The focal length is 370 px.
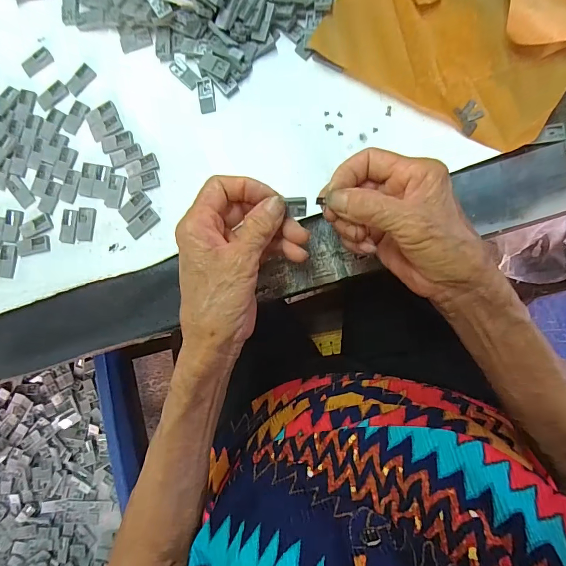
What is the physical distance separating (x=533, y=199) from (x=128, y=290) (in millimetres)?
328

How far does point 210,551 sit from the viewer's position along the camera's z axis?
248 mm

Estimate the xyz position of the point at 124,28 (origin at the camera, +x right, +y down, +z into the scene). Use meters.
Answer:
(-0.139, -0.224, 0.327)

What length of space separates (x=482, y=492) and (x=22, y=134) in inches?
17.39

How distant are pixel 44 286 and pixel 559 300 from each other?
925 mm

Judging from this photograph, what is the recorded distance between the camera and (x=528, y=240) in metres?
0.83

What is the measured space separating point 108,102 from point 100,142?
38 mm

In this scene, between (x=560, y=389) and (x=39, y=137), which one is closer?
(x=560, y=389)

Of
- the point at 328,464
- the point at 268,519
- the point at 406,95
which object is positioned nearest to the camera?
the point at 268,519

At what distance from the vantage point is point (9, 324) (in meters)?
0.31

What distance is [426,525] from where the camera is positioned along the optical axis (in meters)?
0.21

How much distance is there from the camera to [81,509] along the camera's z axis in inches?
18.64

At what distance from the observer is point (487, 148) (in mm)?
291

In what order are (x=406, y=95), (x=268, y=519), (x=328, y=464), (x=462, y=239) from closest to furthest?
(x=462, y=239), (x=268, y=519), (x=328, y=464), (x=406, y=95)

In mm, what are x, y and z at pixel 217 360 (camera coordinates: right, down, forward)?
(-40, 47, 225)

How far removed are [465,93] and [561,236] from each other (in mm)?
762

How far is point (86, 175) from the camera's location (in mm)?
321

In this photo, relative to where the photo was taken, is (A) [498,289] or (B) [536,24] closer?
(A) [498,289]

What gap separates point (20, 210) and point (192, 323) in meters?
0.22

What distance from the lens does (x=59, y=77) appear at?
0.33 meters

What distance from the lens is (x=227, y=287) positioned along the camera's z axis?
0.697ft

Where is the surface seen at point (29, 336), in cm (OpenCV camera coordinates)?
(-20.9, 4.4, 30.7)

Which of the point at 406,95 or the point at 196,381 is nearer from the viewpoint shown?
the point at 196,381
